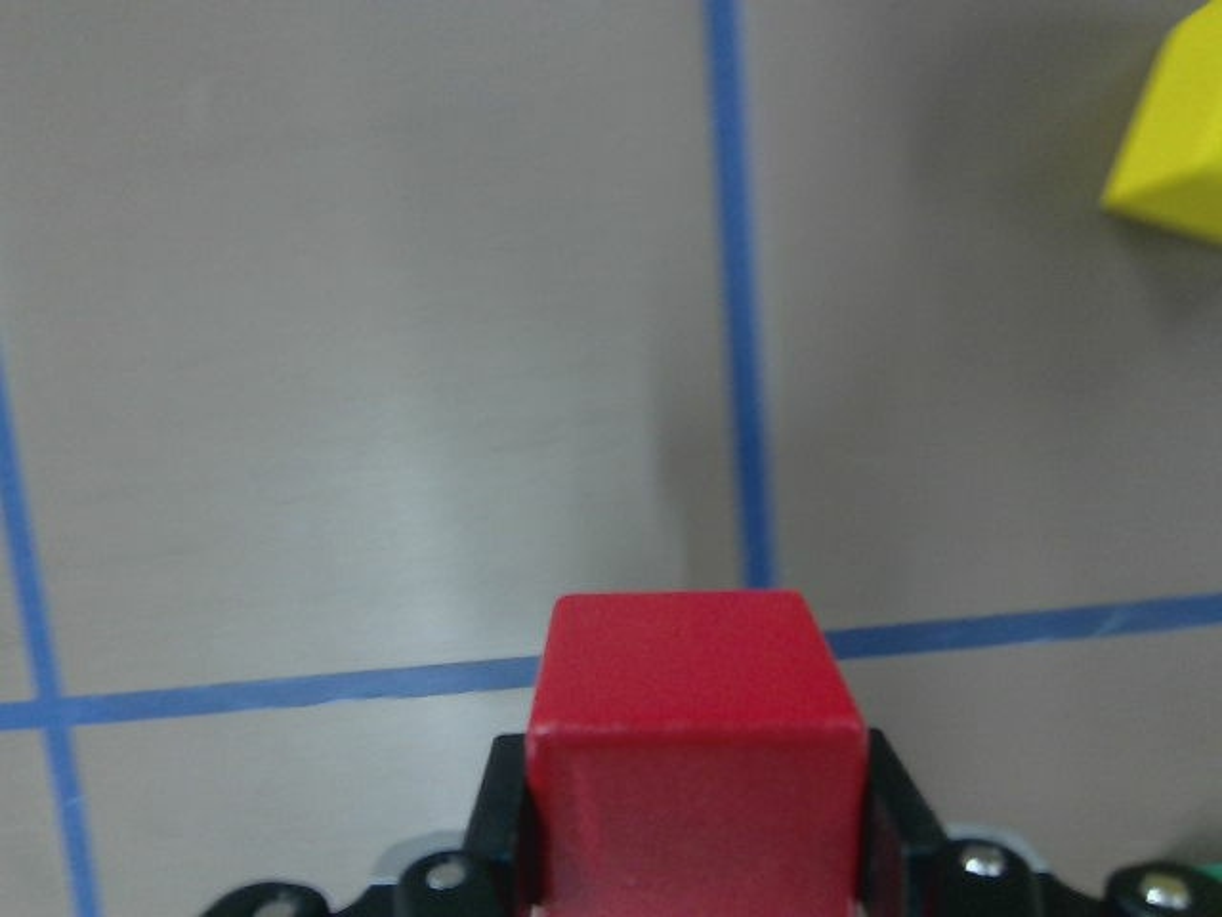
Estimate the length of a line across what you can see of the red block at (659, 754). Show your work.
Physical size ≈ 5.1 cm
Edge pixels: (527, 754), (865, 754)
Size in the image = 865 - 527 = 338 px
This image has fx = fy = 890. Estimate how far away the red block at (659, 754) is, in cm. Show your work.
Depth = focal length · physical size / size in the image = 890 · 5.1 / 338 = 13.4 cm
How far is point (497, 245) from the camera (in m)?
0.28
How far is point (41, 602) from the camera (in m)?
0.31
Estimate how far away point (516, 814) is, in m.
0.13
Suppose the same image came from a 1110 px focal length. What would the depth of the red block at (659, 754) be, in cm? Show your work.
Depth = focal length · physical size / size in the image = 1110 · 5.1 / 338 = 16.7 cm
